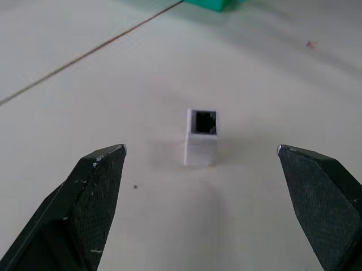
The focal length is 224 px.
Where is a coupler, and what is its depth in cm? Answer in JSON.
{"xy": [202, 138], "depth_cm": 11.9}
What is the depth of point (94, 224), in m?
0.067
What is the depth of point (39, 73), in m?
0.184
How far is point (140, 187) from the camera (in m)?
0.124
